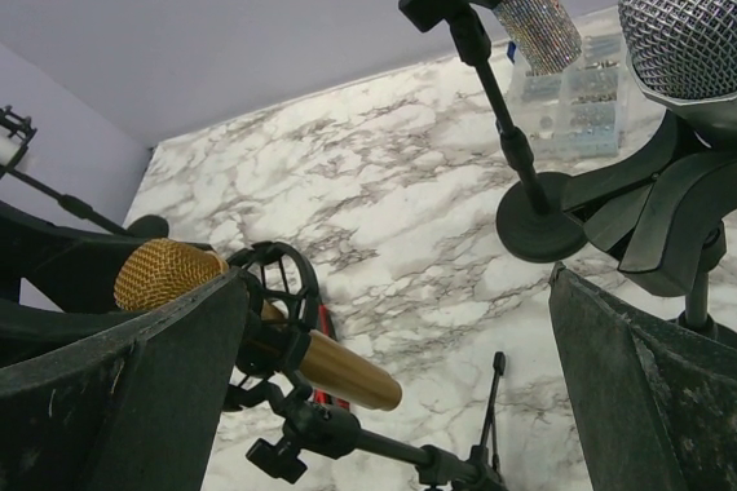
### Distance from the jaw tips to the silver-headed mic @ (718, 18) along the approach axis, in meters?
0.032 m

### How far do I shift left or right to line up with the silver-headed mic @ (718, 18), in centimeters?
7.9 cm to the right

